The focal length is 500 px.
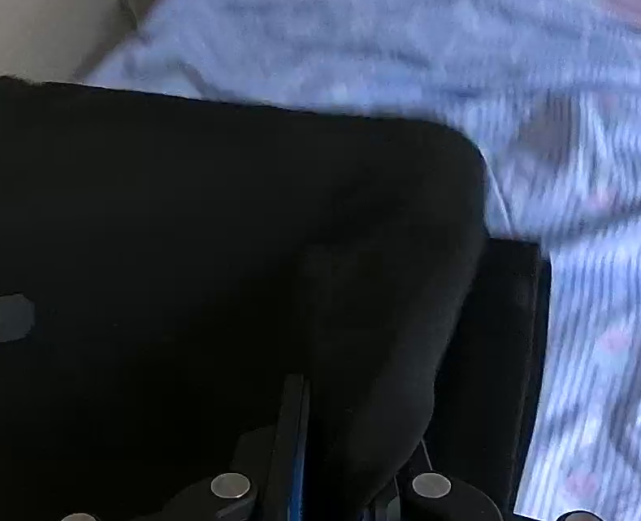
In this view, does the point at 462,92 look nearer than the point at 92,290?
No

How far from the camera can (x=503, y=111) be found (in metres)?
0.332

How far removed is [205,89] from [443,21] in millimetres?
223

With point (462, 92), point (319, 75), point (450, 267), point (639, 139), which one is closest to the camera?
point (450, 267)

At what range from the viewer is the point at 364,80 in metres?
0.384

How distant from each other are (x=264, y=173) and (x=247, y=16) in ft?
1.201

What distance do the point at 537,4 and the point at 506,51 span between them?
8.9 centimetres

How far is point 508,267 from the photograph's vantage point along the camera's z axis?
0.182 metres

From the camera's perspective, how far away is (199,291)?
0.182 metres

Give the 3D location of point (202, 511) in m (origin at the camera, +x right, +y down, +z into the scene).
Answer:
(-0.019, 0.041, 0.072)

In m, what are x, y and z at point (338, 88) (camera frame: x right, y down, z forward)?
(0.014, -0.137, 0.383)

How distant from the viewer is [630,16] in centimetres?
36.7

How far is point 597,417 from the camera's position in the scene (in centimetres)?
24.5

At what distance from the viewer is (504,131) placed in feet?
1.054

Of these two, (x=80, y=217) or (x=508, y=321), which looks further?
(x=80, y=217)

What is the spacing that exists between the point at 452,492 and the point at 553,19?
445 mm

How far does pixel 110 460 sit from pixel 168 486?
0.086ft

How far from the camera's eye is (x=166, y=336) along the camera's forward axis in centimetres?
17.4

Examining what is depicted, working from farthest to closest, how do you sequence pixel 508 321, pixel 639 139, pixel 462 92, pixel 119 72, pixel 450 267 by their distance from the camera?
pixel 119 72
pixel 462 92
pixel 639 139
pixel 508 321
pixel 450 267

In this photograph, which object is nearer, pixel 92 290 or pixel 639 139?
pixel 92 290

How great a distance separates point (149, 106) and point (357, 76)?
21.2 centimetres

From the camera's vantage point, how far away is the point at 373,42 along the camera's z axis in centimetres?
41.2

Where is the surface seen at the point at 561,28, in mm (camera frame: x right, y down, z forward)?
(216, -206, 376)
